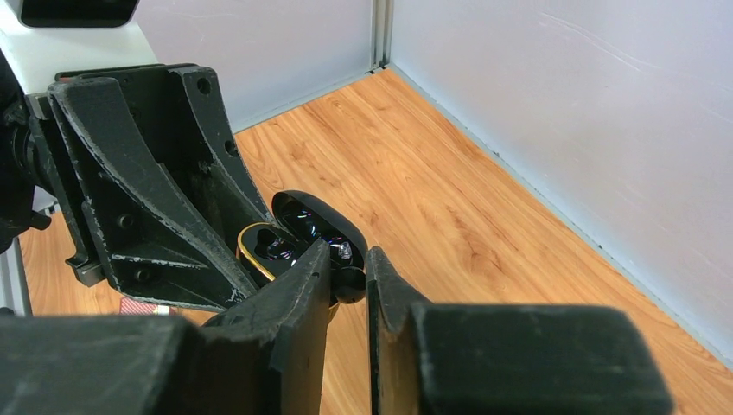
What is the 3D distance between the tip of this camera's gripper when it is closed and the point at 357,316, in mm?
366

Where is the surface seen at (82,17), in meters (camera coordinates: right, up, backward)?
(-0.115, 0.077, -0.150)

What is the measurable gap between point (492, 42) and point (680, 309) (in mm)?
459

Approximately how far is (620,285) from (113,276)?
0.60m

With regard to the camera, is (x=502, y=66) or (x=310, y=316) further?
(x=502, y=66)

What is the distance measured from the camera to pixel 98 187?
0.501 ft

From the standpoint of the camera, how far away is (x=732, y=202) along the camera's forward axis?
39.5 centimetres

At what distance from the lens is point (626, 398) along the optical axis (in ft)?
0.10

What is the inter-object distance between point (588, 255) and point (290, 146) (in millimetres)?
509

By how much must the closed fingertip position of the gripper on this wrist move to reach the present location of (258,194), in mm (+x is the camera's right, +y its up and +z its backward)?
(-46, 24, -36)

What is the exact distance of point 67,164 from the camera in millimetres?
155

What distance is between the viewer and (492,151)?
2.161 feet

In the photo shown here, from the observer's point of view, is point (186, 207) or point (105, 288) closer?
point (186, 207)

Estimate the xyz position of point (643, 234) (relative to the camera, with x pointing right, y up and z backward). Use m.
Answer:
(0.380, -0.040, -0.497)

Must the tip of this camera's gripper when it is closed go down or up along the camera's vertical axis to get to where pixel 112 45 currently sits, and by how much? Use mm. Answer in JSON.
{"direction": "up", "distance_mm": 89}

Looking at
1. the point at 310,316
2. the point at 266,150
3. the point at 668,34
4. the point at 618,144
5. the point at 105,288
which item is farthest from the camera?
the point at 266,150

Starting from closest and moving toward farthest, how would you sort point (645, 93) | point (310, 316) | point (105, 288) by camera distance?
point (310, 316) < point (645, 93) < point (105, 288)

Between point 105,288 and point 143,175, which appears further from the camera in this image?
point 105,288

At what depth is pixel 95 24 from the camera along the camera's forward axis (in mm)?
156

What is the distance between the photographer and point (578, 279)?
0.52 metres

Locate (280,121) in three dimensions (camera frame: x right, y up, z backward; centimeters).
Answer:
(-15.4, 15.7, -69.2)

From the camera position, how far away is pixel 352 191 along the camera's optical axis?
0.60 meters

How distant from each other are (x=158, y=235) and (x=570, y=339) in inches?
6.88

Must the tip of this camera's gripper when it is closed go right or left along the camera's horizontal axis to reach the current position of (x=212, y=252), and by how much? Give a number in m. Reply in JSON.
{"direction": "left", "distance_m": 0.057}

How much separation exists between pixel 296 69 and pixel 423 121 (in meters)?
0.27

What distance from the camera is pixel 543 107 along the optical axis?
0.54 m
